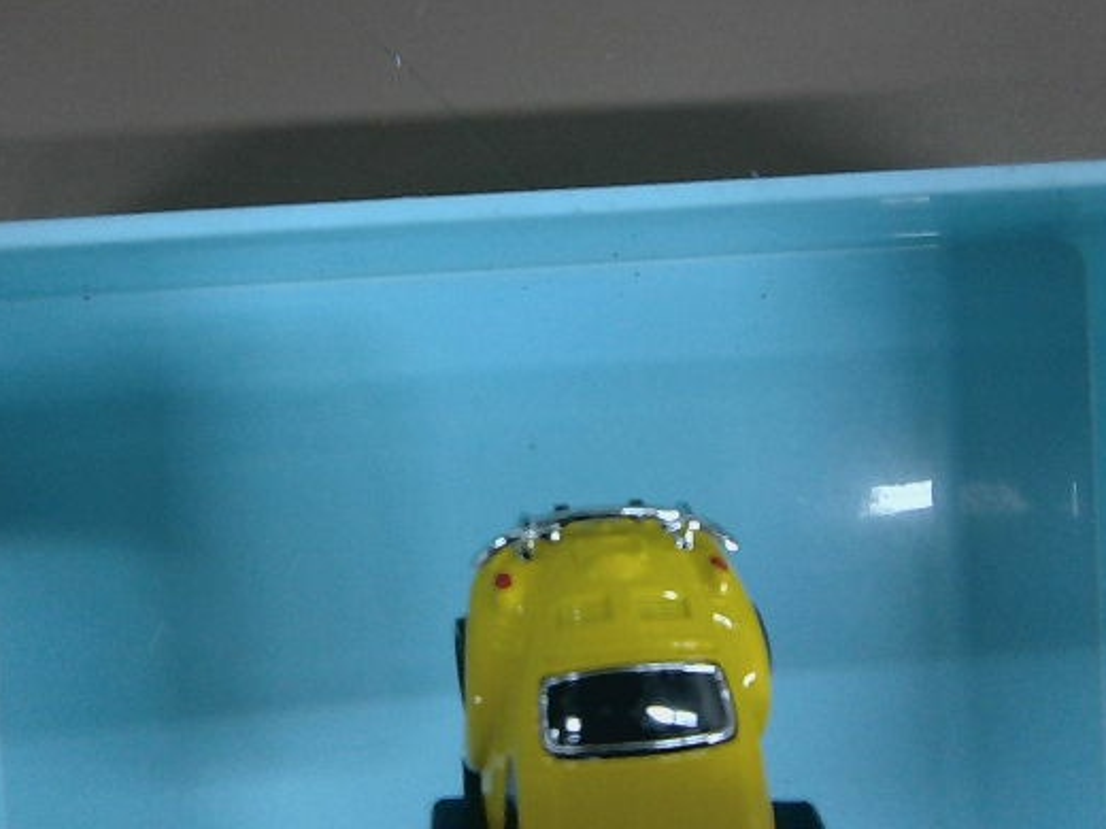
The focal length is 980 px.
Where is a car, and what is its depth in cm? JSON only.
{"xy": [611, 643], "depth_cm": 13.9}
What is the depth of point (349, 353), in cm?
26.7
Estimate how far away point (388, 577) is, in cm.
26.9
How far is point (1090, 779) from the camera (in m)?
0.28
